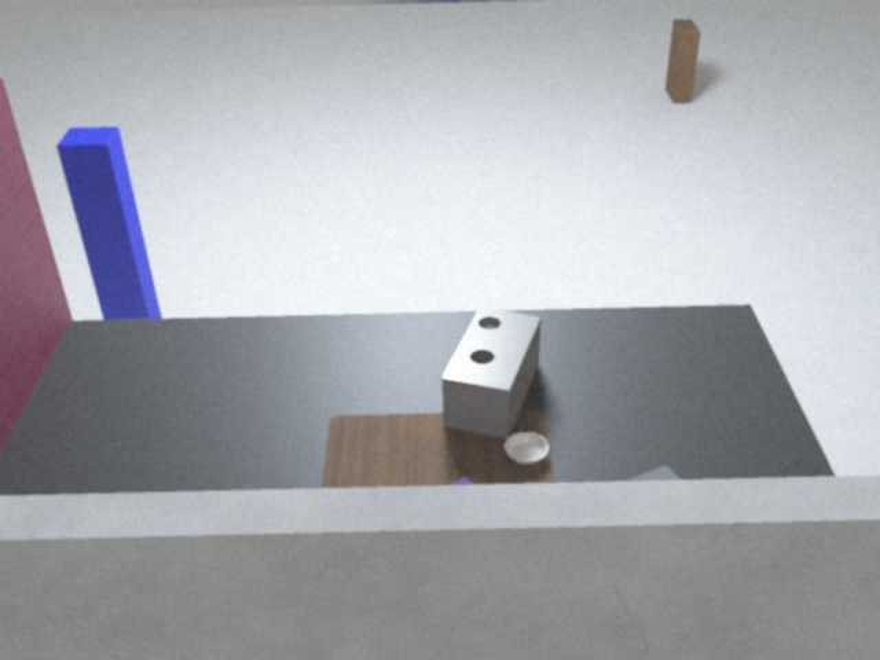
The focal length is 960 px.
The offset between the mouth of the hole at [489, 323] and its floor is 0.011 m.
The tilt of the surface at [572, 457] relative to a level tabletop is 0°.
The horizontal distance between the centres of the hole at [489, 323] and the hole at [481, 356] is 0.073 m.
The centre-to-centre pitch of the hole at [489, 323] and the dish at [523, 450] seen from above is 0.173 m.
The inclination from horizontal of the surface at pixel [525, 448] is 3°.
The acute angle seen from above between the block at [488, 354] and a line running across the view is 72°.
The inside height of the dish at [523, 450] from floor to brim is 0.010 m.
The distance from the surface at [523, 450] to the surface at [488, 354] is 0.130 m.
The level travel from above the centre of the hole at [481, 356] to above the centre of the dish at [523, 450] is 0.108 m.
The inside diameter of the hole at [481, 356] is 0.032 m.
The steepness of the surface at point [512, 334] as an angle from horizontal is 0°.
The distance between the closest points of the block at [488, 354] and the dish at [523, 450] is 0.009 m.
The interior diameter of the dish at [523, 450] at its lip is 0.049 m.
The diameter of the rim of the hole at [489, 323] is 0.031 m.
